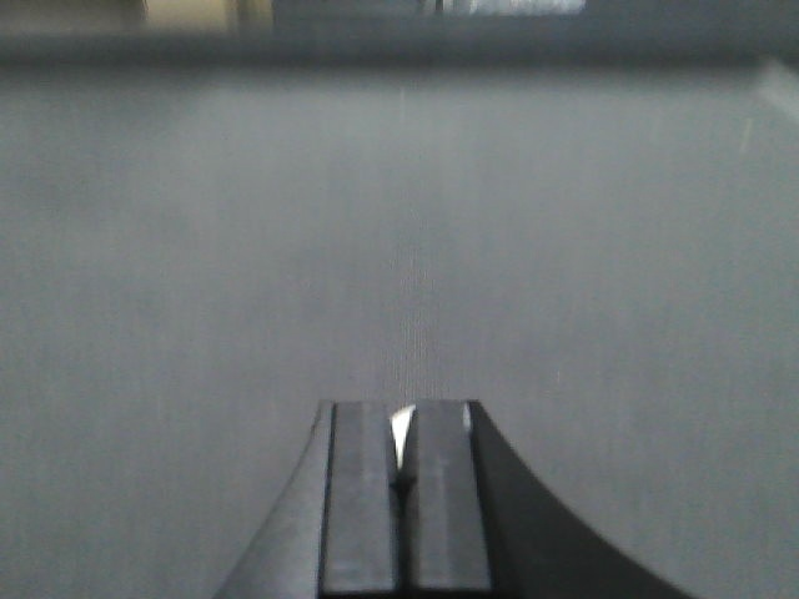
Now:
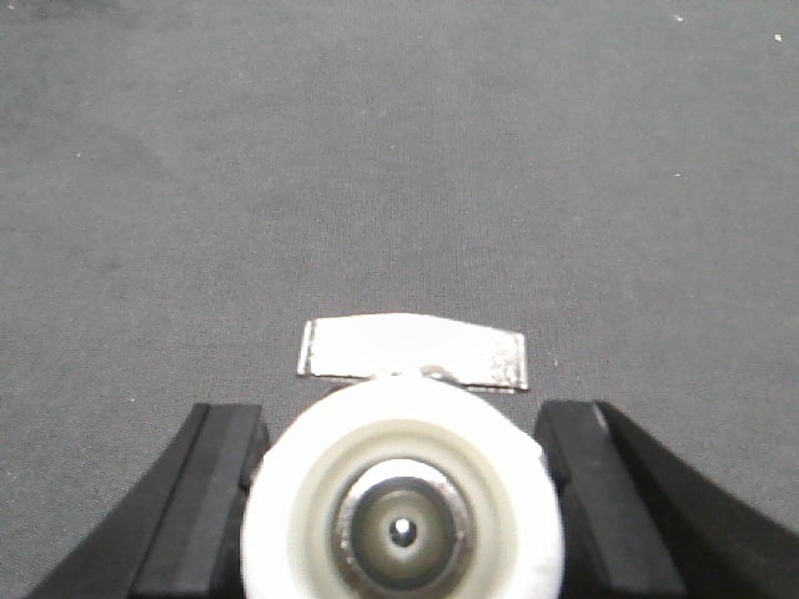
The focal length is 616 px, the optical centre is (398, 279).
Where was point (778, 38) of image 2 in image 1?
[743, 143]
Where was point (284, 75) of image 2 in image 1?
[309, 168]
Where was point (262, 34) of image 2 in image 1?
[292, 141]
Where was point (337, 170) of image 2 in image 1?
[354, 234]
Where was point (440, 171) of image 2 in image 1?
[446, 235]
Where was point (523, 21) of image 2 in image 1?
[517, 132]
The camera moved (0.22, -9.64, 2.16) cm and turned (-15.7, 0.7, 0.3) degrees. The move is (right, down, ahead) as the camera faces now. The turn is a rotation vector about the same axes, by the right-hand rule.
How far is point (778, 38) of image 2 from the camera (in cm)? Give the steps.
Same point in image 1: (743, 143)
Lens distortion: small
With the camera's turn undone = (743, 143) rotated by (15.7, -0.7, -0.3) degrees = (768, -51)
Parallax in y = -51 - 38 = -89 px
Pixels from centre = -51 - 279 = -330 px
Depth = (focal length × move down - pixels from centre × move ahead) / parallax = (616 × (-9.64) - (-330) × 2.16) / (-89) = (-5938.24 - (-712.8)) / (-89) = -5225.44 / (-89) = 58.7 cm
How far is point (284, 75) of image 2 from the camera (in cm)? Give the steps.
Same point in image 1: (309, 168)
Lens distortion: small
With the camera's turn undone = (309, 168) rotated by (15.7, -0.7, -0.3) degrees = (291, -20)
Parallax in y = -20 - 75 = -95 px
Pixels from centre = -20 - 279 = -299 px
Depth = (focal length × move down - pixels from centre × move ahead) / parallax = (616 × (-9.64) - (-299) × 2.16) / (-95) = (-5938.24 - (-645.84)) / (-95) = -5292.4 / (-95) = 55.7 cm
